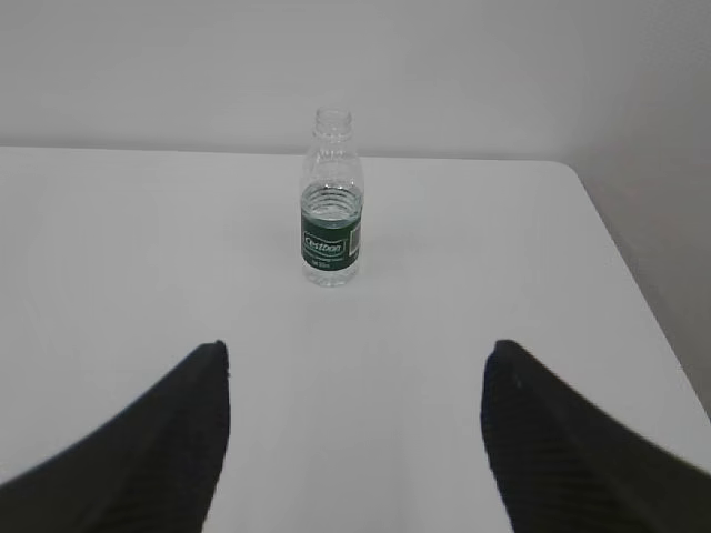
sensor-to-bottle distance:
19.0 inches
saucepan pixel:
not visible
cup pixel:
no cup visible
